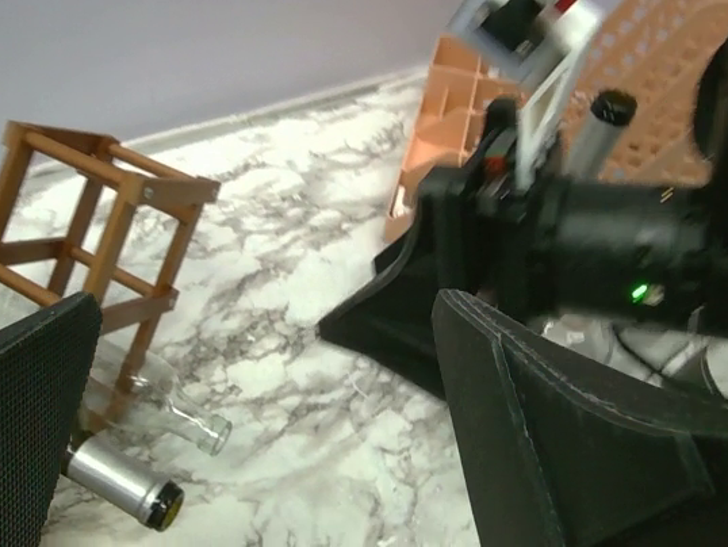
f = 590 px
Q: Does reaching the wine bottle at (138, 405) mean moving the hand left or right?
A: Left.
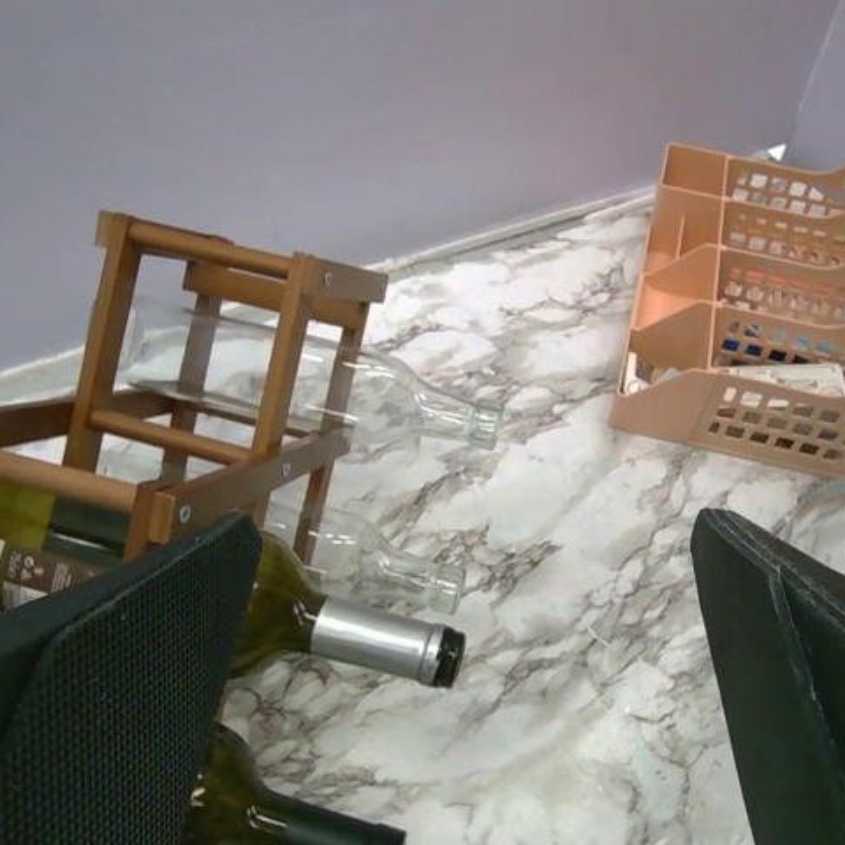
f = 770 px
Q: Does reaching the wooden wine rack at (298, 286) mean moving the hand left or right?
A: Left.
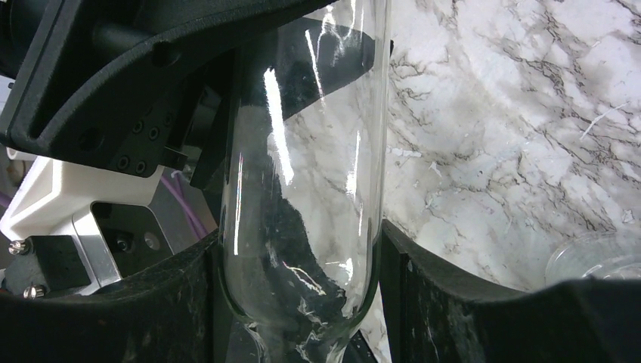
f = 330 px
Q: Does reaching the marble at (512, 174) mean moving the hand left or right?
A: Right.
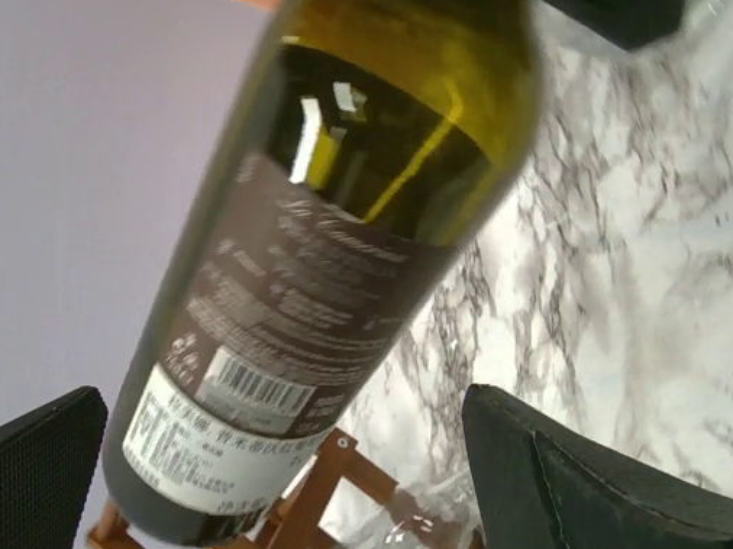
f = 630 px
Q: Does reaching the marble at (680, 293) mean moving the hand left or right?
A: Right.
